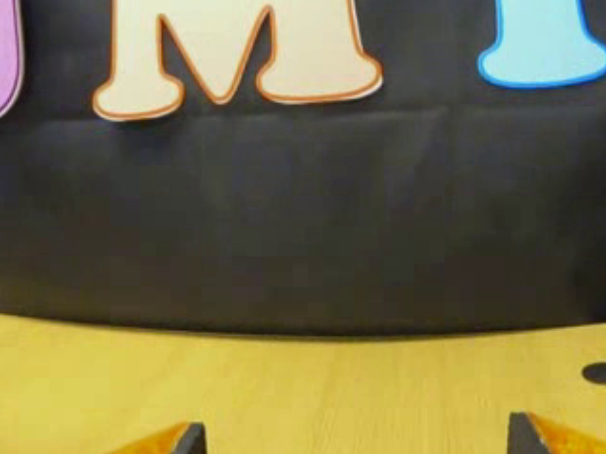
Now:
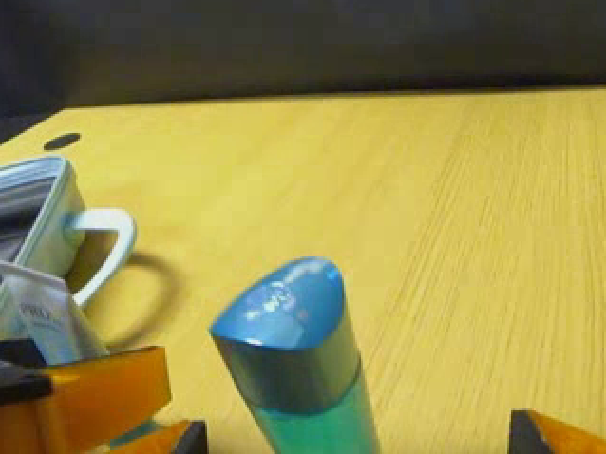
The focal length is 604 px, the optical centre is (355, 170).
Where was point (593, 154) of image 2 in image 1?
[441, 405]
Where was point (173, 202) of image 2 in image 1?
[81, 433]
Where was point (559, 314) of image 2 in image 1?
out of view
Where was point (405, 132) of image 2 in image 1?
[280, 379]
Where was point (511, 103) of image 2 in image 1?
[371, 352]
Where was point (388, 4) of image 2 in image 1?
[266, 261]
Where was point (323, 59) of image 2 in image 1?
[205, 303]
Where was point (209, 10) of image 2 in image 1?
[105, 247]
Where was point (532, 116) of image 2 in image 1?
[389, 367]
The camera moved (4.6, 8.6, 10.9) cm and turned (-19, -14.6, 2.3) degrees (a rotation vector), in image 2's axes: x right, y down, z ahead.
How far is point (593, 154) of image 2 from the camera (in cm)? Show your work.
Match in image 1: (441, 405)
Lens distortion: too large to triangulate
Estimated depth ≈ 48.5 cm
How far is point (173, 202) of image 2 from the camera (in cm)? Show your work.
Match in image 1: (81, 433)
Lens distortion: too large to triangulate
Estimated depth ≈ 54.2 cm
